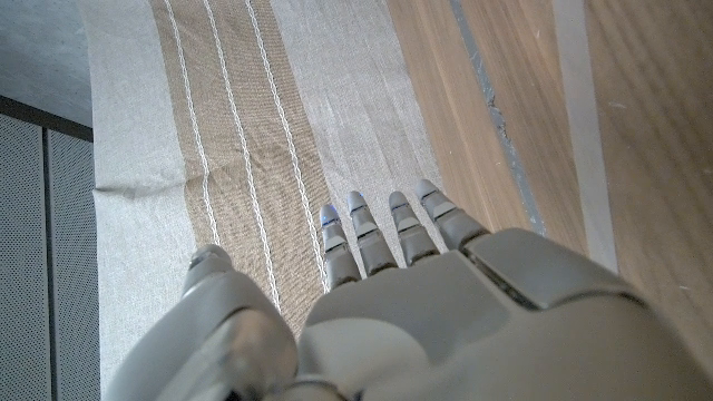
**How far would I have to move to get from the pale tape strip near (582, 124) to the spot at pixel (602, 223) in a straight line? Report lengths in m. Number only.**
0.055

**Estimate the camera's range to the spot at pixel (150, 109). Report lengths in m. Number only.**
0.653

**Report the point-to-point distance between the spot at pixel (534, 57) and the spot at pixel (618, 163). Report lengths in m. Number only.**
0.082

